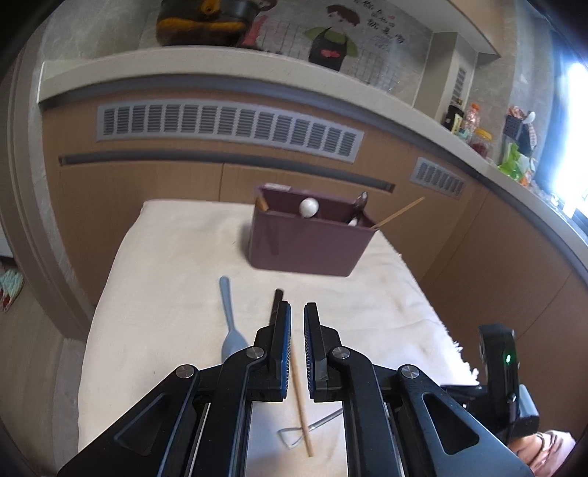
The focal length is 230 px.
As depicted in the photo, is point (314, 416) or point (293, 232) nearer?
point (314, 416)

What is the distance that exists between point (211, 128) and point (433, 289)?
38.87 inches

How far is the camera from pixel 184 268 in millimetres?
305

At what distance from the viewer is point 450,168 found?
56.0 centimetres

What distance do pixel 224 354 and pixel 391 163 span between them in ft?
1.803

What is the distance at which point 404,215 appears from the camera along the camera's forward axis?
2.083 ft

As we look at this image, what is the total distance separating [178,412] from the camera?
46mm

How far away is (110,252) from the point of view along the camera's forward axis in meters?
0.471

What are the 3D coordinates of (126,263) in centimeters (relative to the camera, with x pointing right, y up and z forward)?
(-25.8, -2.3, 27.6)

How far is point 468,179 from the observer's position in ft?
1.975

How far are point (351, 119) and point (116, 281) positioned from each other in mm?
531

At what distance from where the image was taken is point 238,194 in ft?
1.583

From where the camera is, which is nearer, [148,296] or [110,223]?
[148,296]

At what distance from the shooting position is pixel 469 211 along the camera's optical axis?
67.5 centimetres

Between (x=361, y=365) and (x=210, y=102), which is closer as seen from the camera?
(x=361, y=365)

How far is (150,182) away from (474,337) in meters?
1.121

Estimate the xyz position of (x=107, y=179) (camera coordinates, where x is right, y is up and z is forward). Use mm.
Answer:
(-421, 154, 360)

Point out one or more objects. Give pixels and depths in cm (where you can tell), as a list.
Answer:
- purple utensil box (309, 239): 31.8 cm
- black utensil (276, 305)
- white cloth (165, 294): 26.1 cm
- white round-ended utensil (308, 207): 27.3 cm
- wooden chopstick (301, 400): 20.1 cm
- pale counter (221, 70): 28.9 cm
